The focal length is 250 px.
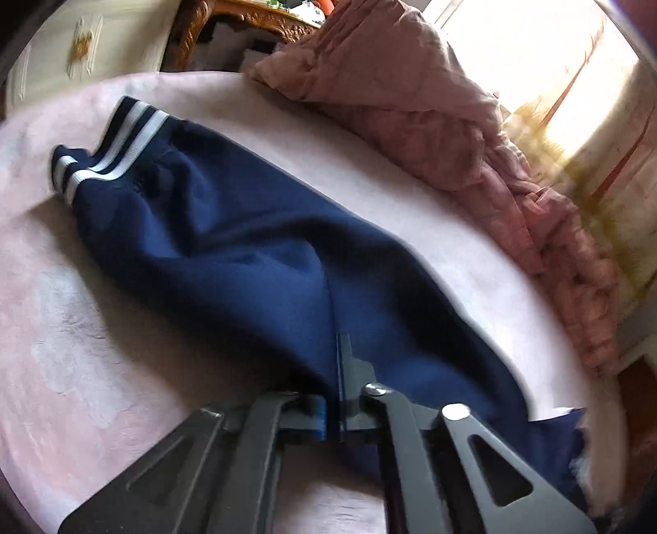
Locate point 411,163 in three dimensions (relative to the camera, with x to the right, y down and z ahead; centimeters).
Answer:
(14.1, -18.6, 37.9)

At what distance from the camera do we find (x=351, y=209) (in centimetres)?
21.1

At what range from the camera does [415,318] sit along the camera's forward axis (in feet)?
0.489

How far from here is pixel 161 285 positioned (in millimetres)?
85

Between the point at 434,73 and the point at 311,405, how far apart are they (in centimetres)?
42.9

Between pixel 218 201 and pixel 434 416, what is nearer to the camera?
pixel 434 416

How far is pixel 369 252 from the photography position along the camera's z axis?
0.151 meters

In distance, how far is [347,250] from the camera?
0.488ft

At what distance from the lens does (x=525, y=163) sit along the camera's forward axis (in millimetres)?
457

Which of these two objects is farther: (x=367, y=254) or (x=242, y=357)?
(x=367, y=254)

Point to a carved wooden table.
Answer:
[255,20]

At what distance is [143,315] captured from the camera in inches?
3.41

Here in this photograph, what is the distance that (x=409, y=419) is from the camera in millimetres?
61

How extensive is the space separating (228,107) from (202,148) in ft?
0.458

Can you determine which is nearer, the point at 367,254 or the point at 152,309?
the point at 152,309

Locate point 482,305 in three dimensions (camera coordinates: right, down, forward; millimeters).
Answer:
(168, 34, 235)

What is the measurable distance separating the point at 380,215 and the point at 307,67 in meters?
0.263

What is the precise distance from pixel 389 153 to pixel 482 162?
0.618 ft
